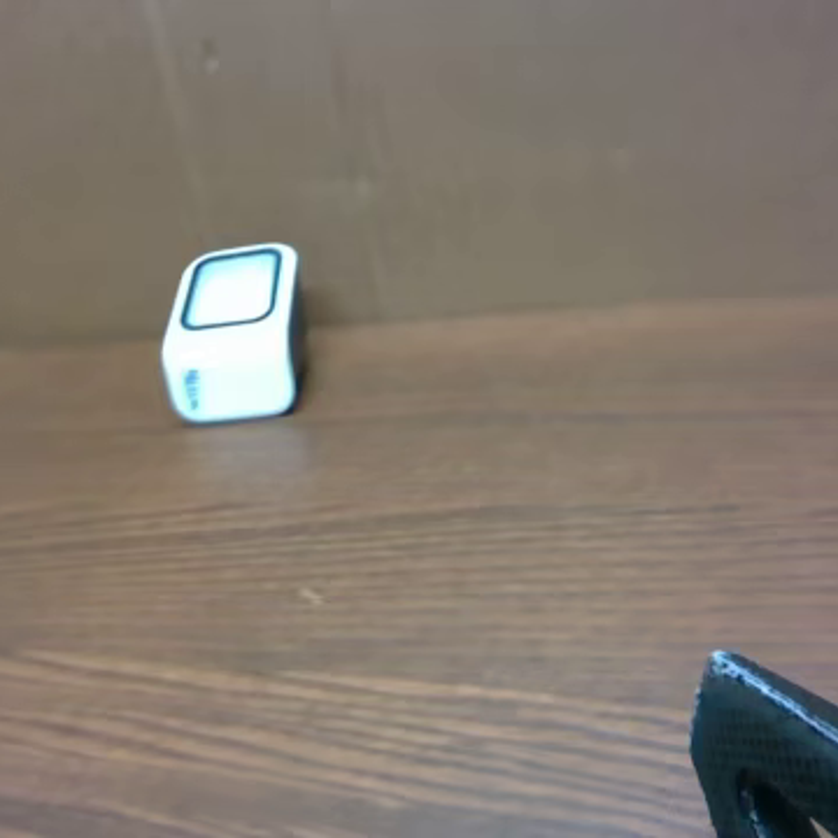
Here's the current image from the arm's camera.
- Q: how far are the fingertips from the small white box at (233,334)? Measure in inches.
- Approx. 17.3 inches.
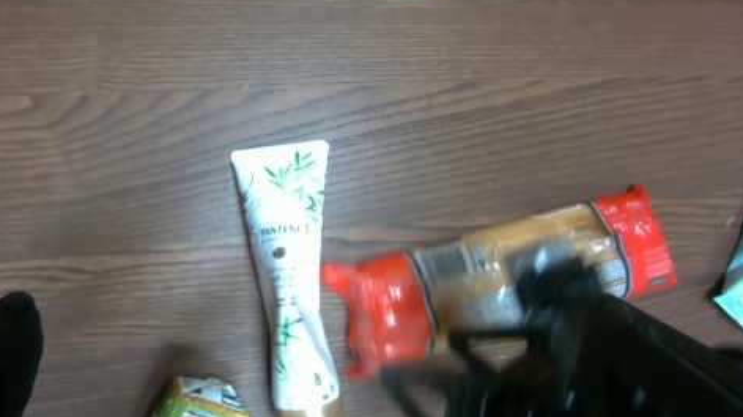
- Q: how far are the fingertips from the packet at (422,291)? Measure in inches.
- Approx. 13.1 inches.
